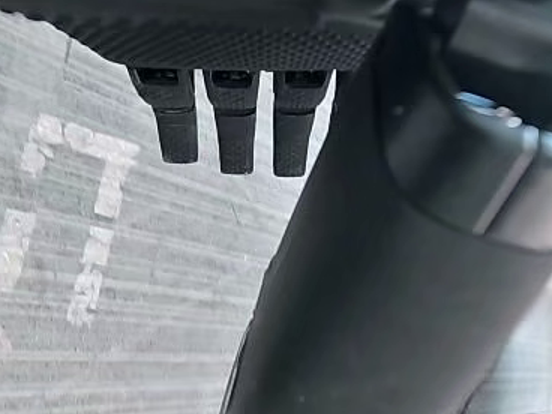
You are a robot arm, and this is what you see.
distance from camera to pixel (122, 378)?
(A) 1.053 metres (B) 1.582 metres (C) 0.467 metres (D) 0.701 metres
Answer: (D)
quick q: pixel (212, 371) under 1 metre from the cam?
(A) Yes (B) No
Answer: (A)
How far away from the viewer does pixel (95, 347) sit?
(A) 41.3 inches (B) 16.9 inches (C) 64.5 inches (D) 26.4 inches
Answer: (D)
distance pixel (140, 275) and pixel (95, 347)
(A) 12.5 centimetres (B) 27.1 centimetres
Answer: (A)
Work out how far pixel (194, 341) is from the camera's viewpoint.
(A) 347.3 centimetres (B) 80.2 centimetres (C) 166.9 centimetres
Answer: (B)
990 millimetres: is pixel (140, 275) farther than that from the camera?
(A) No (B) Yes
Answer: (A)
